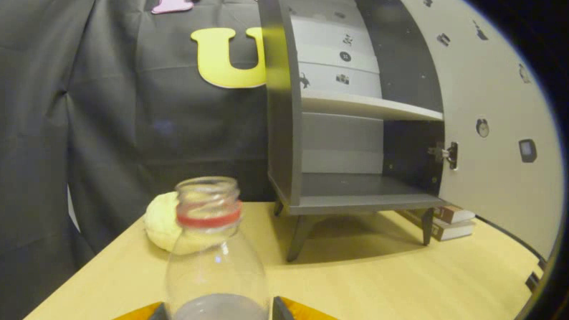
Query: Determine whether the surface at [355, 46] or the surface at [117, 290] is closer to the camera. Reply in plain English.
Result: The surface at [117, 290] is closer.
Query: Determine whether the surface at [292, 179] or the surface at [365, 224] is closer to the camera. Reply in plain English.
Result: The surface at [292, 179] is closer.
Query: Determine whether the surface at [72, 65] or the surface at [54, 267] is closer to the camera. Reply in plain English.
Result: The surface at [54, 267] is closer.
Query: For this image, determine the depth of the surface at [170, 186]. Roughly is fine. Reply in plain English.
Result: 29 inches.
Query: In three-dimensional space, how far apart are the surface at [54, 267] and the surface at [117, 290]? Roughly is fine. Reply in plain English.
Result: Somewhere around 22 inches.
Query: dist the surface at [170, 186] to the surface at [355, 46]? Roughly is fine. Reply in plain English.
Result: Approximately 34 inches.
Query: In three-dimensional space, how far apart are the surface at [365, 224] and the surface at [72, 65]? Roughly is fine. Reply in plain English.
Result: Best guess: 50 inches.
